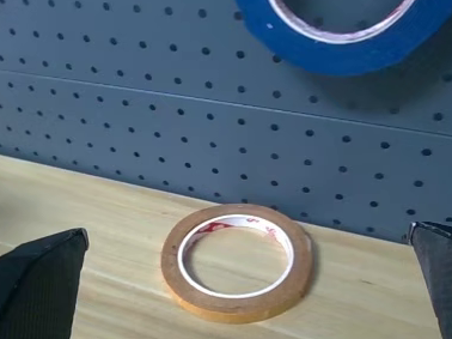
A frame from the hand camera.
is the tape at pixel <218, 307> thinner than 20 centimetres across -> yep
